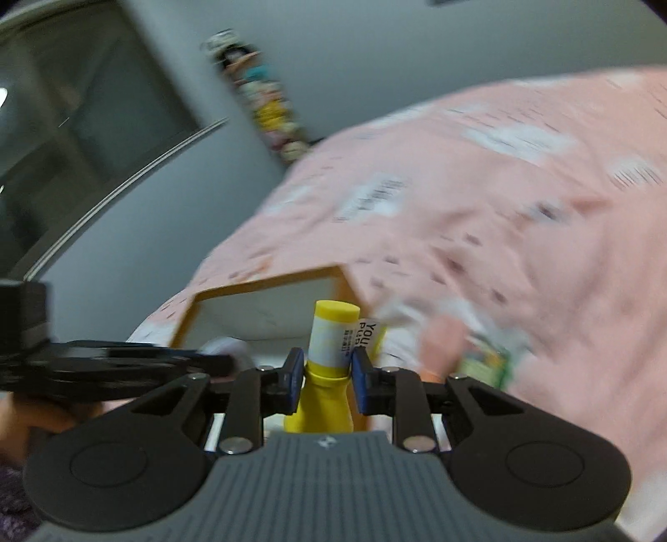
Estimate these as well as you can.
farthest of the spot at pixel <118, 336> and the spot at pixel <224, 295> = spot at pixel <118, 336>
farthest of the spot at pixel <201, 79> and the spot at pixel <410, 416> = spot at pixel <201, 79>
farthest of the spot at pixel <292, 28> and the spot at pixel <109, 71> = spot at pixel <292, 28>
